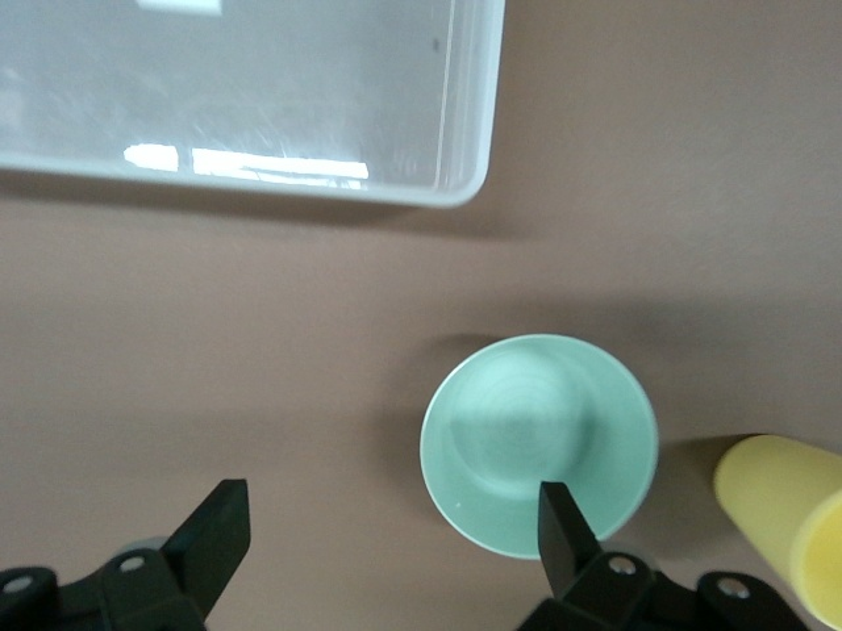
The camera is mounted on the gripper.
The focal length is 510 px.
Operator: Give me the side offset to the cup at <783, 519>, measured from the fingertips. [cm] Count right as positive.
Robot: 18.1
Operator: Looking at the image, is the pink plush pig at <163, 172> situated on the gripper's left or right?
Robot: Can't see any pink plush pig.
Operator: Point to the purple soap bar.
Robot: No purple soap bar in view.
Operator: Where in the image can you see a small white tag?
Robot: Not in frame.
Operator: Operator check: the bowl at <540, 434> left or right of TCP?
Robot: right
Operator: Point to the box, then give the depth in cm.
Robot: <480, 130>, 22.5cm
